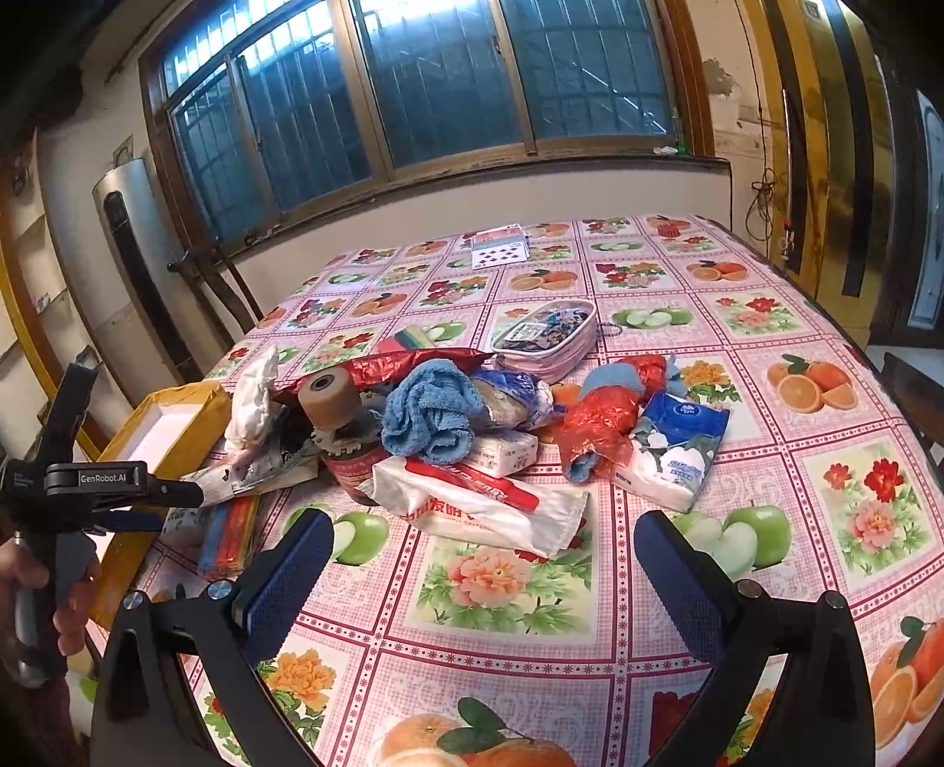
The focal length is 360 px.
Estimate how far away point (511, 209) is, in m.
1.253
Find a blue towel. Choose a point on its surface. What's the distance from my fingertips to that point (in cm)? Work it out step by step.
Where the fingertips would meet: pixel (484, 506), depth ≈ 12.9 cm
Blue towel: pixel (428, 413), depth ≈ 18.8 cm
Forward = object depth − fingertip depth = 18.8 − 12.9 = 5.9 cm
Right of the fingertips ≈ -2.9 cm
Down from the fingertips ≈ -3.3 cm
Straight-line distance = √(forward² + right² + down²) = √(5.9² + (-2.9)² + (-3.3)²) = 7.4 cm
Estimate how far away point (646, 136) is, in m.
1.037
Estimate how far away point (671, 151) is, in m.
0.987
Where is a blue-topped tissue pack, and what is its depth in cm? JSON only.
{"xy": [677, 435], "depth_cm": 19.2}
